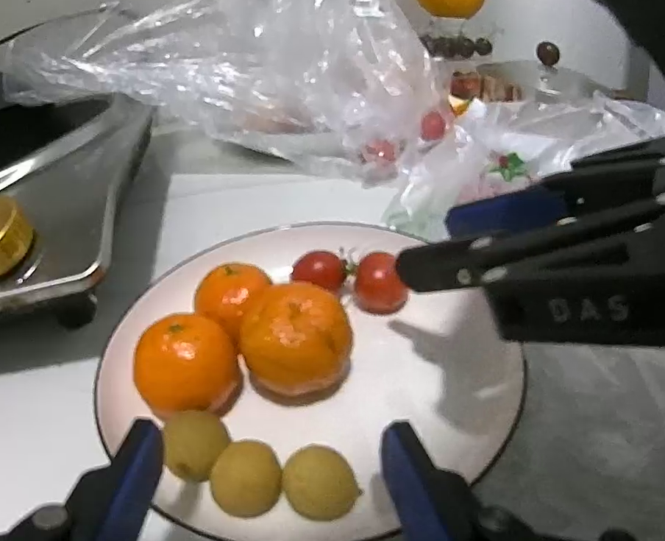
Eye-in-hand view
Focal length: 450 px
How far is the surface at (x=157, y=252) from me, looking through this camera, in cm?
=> Around 30.2 centimetres
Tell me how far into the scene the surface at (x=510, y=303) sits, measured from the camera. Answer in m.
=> Around 0.106 metres
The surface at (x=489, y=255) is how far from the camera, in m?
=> Around 0.129 metres
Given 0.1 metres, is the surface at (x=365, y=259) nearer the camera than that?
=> No
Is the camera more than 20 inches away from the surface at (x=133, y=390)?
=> No
